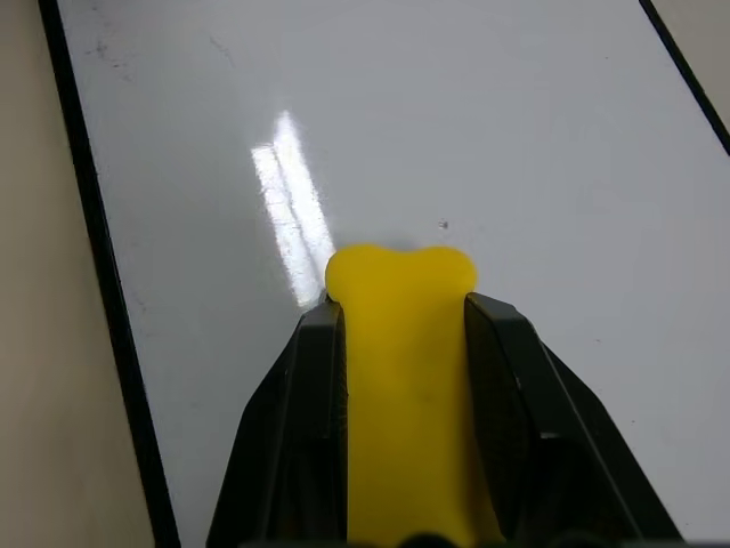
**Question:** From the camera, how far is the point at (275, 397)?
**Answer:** 6.8 cm.

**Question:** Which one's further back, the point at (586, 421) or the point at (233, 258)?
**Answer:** The point at (233, 258).

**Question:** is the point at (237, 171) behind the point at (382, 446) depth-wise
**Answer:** Yes.

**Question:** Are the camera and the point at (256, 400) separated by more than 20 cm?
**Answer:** No.

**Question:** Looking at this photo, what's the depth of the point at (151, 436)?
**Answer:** 9.0 cm.

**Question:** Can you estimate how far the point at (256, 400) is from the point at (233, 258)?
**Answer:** 4.5 cm.

